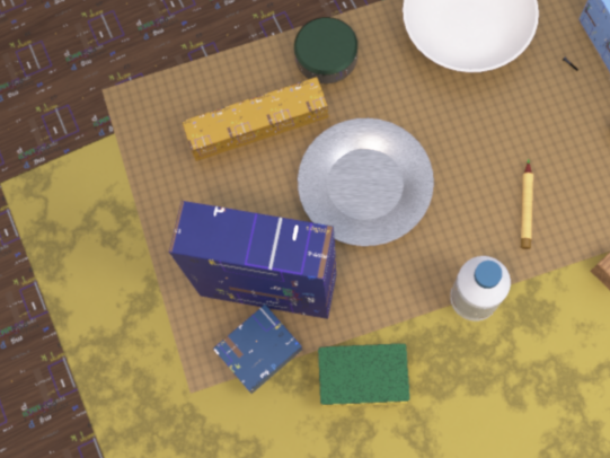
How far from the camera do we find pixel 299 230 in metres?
0.937

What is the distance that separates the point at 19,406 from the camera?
196.7 cm

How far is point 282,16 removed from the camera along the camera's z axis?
7.267ft

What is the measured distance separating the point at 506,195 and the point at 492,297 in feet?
0.609

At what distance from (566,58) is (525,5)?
8.9 centimetres

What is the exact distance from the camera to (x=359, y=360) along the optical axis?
1.072 m

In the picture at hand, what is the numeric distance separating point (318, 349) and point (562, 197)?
36.8 cm

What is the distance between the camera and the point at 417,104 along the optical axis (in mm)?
1198

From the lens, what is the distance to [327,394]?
3.485 ft

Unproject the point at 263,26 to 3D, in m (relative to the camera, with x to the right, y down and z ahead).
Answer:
(-0.102, -0.494, 2.209)

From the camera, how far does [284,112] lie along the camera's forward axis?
116.1cm

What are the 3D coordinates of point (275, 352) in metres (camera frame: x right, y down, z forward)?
(-0.035, 0.148, 1.082)

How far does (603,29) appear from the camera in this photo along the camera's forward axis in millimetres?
1167

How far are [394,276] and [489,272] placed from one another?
0.160 metres

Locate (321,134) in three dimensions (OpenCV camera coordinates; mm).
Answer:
(22, -122, 1175)

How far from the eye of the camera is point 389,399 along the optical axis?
41.61 inches
